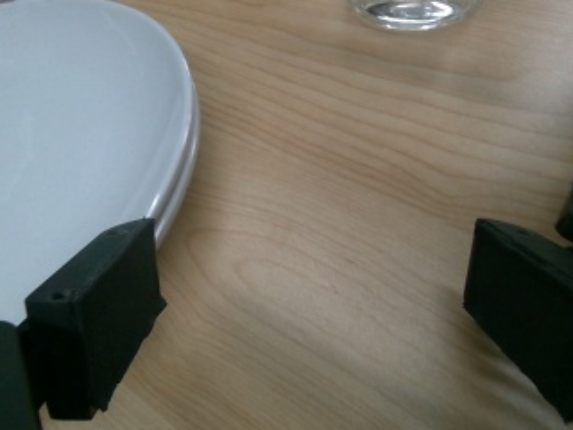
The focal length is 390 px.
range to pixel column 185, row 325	116mm
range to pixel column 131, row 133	153mm
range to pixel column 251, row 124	159mm
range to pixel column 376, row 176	137mm
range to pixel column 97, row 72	177mm
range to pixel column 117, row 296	71mm
